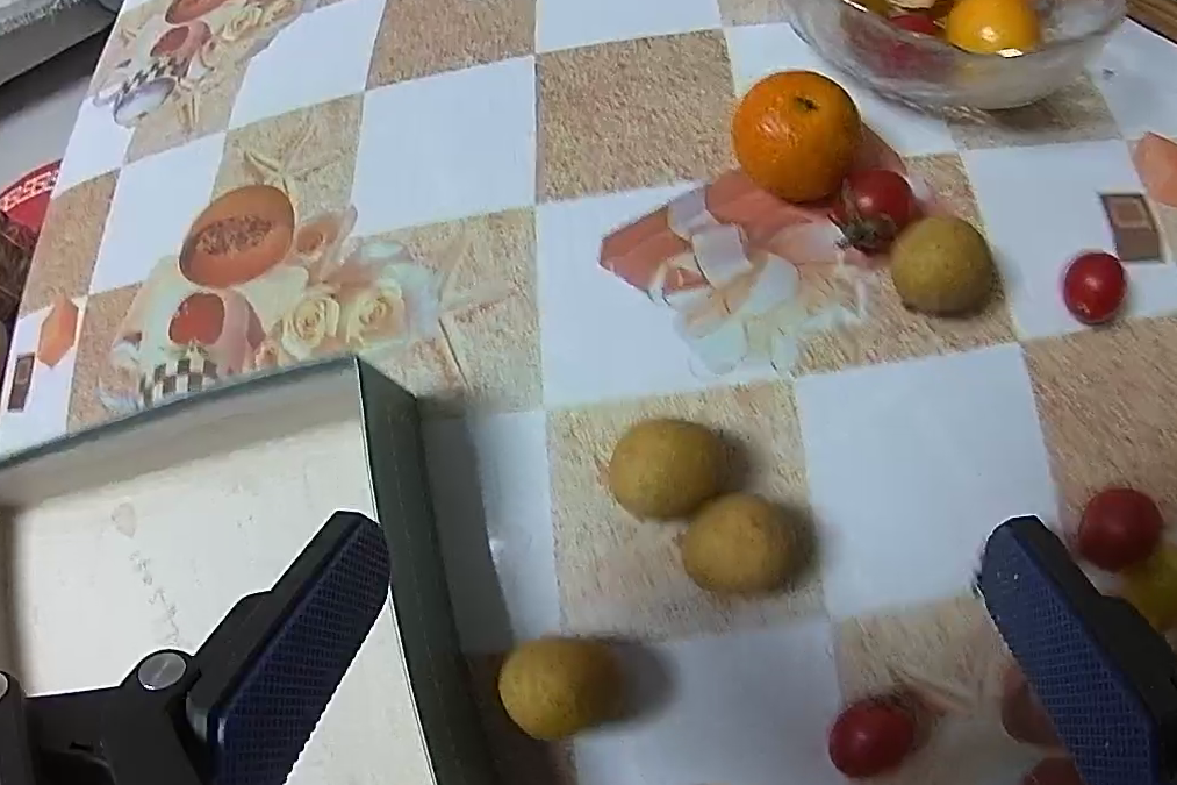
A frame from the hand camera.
From the camera, how far is the orange seen at <794, 123>? Round it.
Close to 0.18 m.
Would a 0.02 m slot accommodate the orange seen at <794, 123> widthwise?
no
The round brownish-green fruit seen at <561, 685> is how far from the orange seen at <794, 123>? Round it.
I'd say 0.15 m.
Next: the long wooden stick seen at <1162, 13> or the round brownish-green fruit seen at <561, 685>, which is closer to the camera?
Looks like the round brownish-green fruit.
